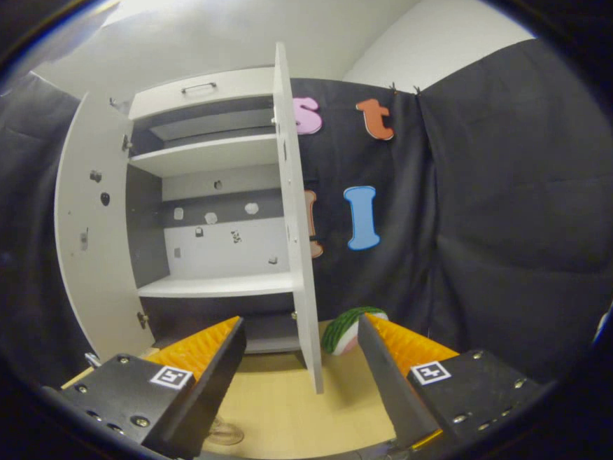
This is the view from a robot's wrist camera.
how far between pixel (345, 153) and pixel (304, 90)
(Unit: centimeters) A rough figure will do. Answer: ~43 centimeters
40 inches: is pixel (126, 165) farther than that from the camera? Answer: No
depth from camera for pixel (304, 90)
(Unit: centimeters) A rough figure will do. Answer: It's 91 centimeters away.
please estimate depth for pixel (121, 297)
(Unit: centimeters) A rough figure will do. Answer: Roughly 40 centimeters from the viewpoint.
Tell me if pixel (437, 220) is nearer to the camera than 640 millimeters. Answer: No
